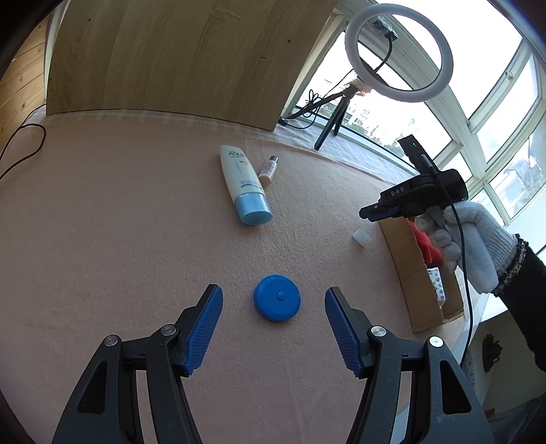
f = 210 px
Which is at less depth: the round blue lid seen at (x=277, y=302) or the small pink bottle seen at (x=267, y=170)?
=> round blue lid
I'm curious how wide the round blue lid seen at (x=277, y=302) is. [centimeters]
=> 5
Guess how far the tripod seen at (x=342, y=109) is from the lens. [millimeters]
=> 436
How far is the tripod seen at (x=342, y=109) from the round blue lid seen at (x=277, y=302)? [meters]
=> 0.47
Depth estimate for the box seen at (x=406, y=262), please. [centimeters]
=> 33
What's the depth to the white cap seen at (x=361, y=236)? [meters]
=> 0.35
